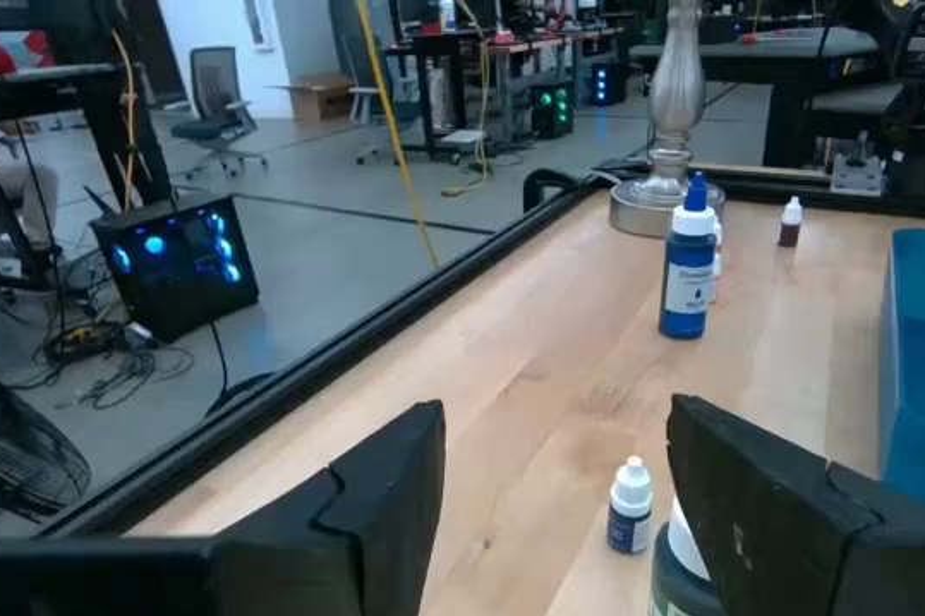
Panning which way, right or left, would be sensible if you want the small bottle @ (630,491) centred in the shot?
right
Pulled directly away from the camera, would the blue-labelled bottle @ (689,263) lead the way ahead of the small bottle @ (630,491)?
yes
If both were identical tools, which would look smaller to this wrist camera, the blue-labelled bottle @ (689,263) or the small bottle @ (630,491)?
the blue-labelled bottle
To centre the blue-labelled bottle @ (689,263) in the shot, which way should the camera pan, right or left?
right
